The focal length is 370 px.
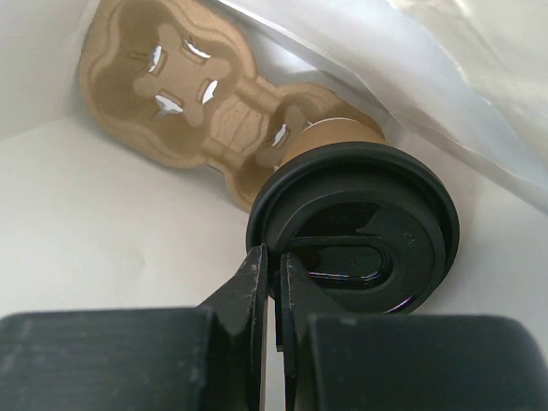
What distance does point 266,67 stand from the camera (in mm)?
277

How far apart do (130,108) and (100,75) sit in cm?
3.0

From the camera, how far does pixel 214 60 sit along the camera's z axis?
275 millimetres

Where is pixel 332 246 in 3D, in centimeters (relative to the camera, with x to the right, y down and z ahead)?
(2.3, 1.6, 14.1)

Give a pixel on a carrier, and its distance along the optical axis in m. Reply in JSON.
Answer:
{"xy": [169, 89], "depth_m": 0.285}

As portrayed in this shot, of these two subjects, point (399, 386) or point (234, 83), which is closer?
point (399, 386)

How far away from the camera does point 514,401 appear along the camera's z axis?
29 millimetres

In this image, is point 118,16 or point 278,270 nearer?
point 278,270

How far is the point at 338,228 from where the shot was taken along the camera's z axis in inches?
5.46

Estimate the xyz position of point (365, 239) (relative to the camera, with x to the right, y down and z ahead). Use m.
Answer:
(0.034, 0.013, 0.136)

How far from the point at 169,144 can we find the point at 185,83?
0.049 m

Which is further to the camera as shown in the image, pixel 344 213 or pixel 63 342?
pixel 344 213

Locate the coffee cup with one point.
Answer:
(342, 131)

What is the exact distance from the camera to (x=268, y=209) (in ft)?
0.480

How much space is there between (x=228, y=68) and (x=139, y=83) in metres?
0.070

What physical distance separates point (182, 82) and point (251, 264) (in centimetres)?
20.9

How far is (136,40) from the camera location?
0.268 metres

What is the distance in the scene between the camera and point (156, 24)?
0.265 meters

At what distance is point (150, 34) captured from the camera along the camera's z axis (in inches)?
10.56
